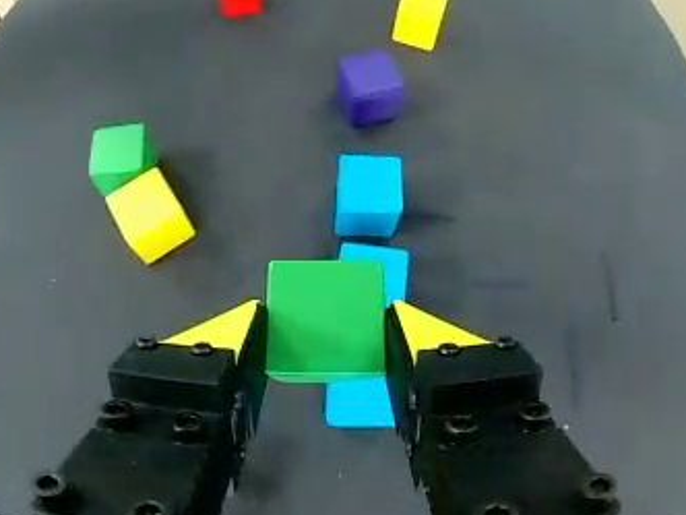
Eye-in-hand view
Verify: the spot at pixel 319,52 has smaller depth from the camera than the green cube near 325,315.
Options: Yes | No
No
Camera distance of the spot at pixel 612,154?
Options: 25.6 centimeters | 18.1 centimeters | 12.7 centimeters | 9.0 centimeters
25.6 centimeters
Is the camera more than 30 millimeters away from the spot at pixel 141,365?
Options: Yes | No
Yes
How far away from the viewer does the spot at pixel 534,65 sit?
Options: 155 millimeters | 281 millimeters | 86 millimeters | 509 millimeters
281 millimeters
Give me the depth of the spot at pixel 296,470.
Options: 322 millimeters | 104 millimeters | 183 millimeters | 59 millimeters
183 millimeters
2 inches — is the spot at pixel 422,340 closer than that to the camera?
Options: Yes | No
No
